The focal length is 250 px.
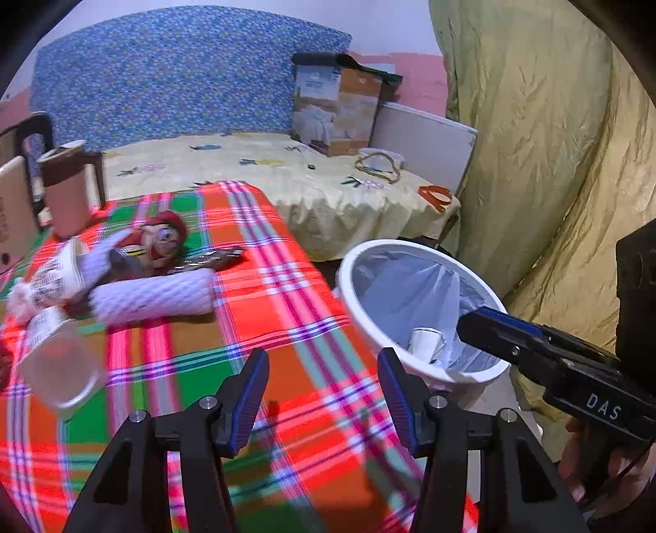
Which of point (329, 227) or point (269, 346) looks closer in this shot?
point (269, 346)

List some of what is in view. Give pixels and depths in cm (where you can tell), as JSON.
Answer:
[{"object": "blue patterned headboard", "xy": [172, 74]}, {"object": "plaid cloth", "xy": [287, 312], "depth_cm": 22.0}, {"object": "cardboard box", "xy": [334, 110], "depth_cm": 100.6}, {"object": "cartoon-face wrapper", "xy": [162, 240], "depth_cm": 20.4}, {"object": "clear cup", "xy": [62, 369]}, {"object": "brown mug", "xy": [68, 188]}]

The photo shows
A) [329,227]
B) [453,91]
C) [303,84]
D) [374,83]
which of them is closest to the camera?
[329,227]

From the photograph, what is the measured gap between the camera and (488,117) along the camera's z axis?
2.312 feet

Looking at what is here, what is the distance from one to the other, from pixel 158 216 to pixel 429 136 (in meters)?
1.239

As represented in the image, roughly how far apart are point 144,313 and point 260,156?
95.9 cm

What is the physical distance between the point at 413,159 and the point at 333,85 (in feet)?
1.829

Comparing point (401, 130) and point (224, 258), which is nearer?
point (224, 258)

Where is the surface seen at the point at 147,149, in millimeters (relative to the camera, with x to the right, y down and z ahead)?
(-840, -651, 836)

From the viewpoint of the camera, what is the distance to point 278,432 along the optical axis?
14.1 centimetres

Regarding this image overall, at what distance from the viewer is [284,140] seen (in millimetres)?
1252

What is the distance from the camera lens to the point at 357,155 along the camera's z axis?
1237 mm

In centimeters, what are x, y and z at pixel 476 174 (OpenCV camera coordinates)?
(64.4, -48.2, 86.1)

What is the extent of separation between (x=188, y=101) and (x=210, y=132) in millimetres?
244

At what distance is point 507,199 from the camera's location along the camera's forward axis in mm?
750

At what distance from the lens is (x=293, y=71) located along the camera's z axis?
107.4 centimetres

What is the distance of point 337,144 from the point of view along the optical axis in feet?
3.813

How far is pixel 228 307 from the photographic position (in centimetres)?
20.9
